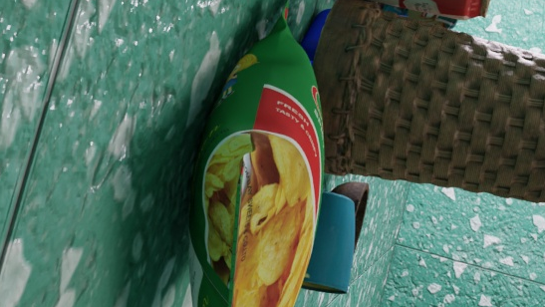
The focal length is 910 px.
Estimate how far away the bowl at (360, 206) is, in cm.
122.6
